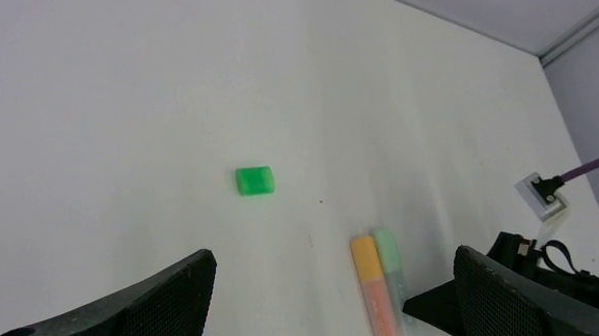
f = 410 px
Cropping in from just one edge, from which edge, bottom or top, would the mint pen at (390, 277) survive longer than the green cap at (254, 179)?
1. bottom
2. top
2
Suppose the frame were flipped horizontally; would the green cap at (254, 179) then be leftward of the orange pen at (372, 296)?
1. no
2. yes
1
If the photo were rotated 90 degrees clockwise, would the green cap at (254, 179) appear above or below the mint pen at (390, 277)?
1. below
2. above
2
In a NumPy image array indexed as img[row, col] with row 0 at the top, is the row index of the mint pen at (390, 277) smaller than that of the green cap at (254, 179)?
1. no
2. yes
1
